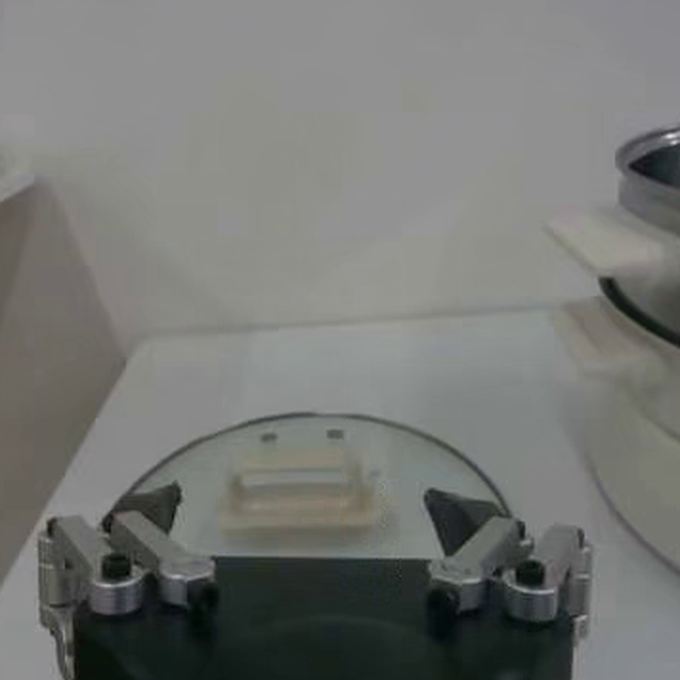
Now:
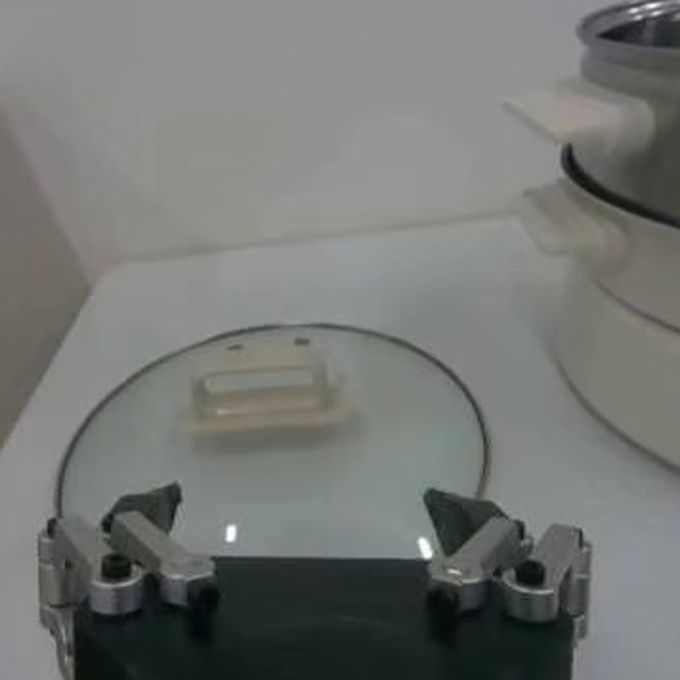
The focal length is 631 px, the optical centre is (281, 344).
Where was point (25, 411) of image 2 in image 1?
[59, 489]
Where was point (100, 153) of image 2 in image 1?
[144, 233]
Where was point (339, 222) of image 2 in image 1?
[371, 307]
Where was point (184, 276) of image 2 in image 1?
[218, 354]
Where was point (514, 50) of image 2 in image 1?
[549, 154]
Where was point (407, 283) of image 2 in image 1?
[439, 375]
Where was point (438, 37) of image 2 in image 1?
[475, 139]
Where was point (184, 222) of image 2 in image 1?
[220, 300]
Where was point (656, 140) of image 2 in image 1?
out of view
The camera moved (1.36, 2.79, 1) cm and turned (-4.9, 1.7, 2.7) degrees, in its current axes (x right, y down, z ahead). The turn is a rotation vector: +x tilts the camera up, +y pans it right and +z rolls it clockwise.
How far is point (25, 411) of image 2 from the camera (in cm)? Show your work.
Match in image 1: (59, 489)
Lens distortion: small
Corrected for the turn = (59, 489) rotated by (4.9, -1.7, -2.7) degrees = (47, 445)
Disparity in y = 445 - 411 = 34 px
Pixels from centre = 445 - 344 = 101 px
Depth = (focal length * move down - pixels from centre * move ahead) / disparity = (631 * 2.79 - 101 * 1) / 34 = (1760.49 - 101) / 34 = 1659.49 / 34 = 48.8 cm
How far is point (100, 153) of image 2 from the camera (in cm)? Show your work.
Match in image 1: (144, 233)
Lens distortion: small
Corrected for the turn = (144, 233) rotated by (4.9, -1.7, -2.7) degrees = (115, 183)
Disparity in y = 183 - 153 = 30 px
Pixels from centre = 183 - 344 = -161 px
Depth = (focal length * move down - pixels from centre * move ahead) / disparity = (631 * 2.79 - (-161) * 1) / 30 = (1760.49 - (-161)) / 30 = 1921.49 / 30 = 64.0 cm
